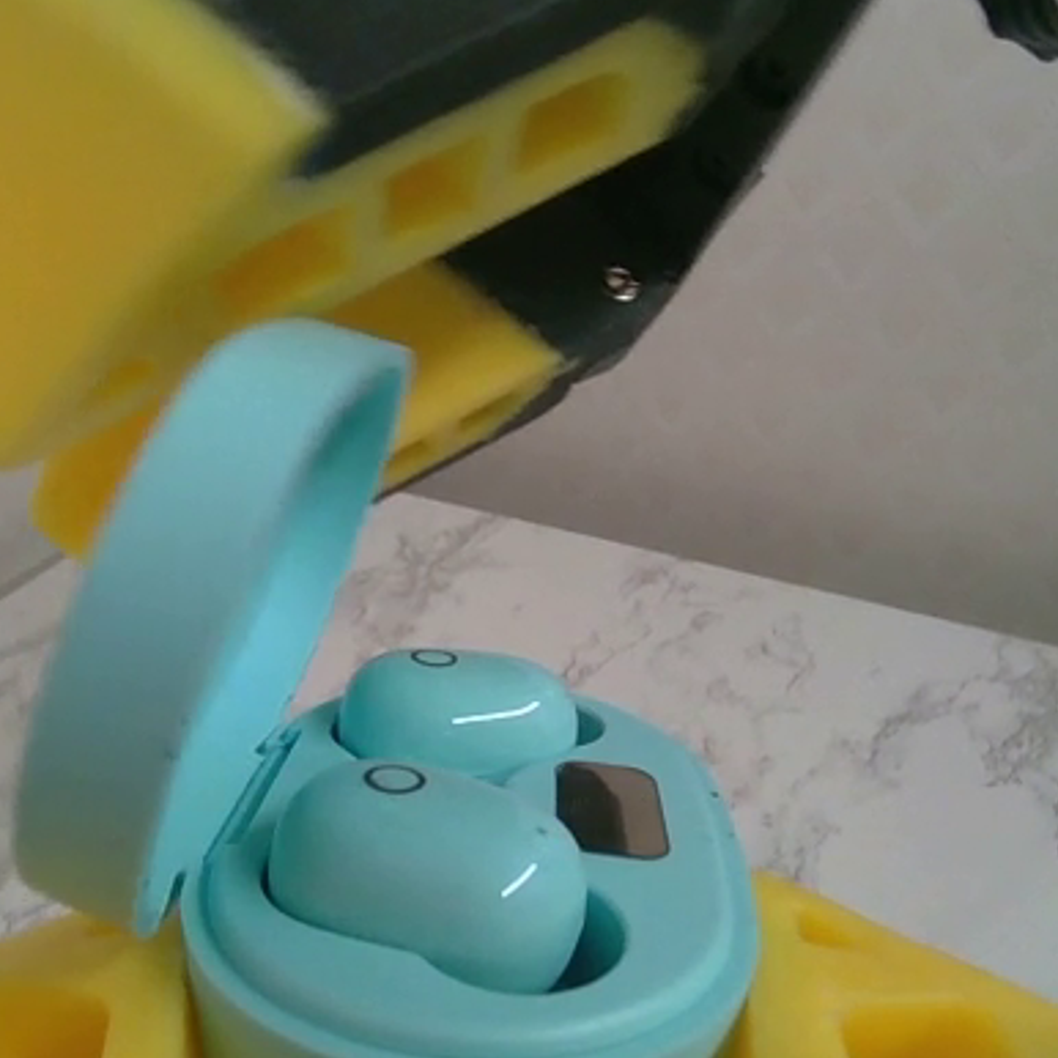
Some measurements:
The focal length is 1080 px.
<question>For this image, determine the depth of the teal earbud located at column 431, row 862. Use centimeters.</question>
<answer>The camera is 6.3 cm from the teal earbud located at column 431, row 862.</answer>
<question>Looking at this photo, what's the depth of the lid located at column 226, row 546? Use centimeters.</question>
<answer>Roughly 5.5 cm from the viewpoint.</answer>
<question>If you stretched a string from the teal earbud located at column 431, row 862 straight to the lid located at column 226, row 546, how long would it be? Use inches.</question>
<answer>roughly 0.9 in</answer>
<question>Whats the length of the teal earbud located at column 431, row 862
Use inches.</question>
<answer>Probably 0.8 in.</answer>
